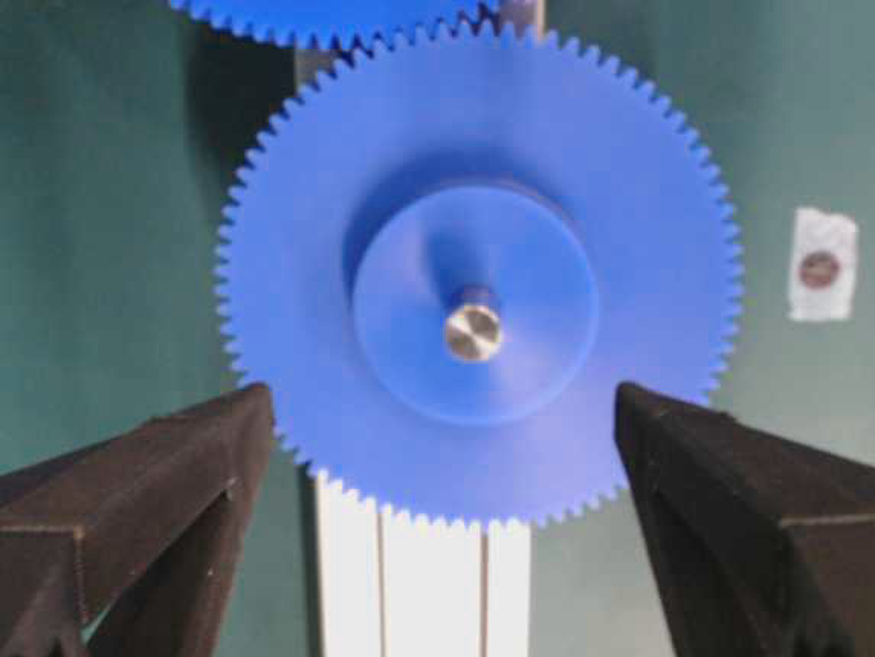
Would you say the small blue plastic toothed gear located at (480, 233) is wider than 30 cm? Format: JSON -> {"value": false}
What's the depth of the small blue plastic toothed gear located at (480, 233) in this frame, in cm? Format: JSON -> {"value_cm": 21.4}
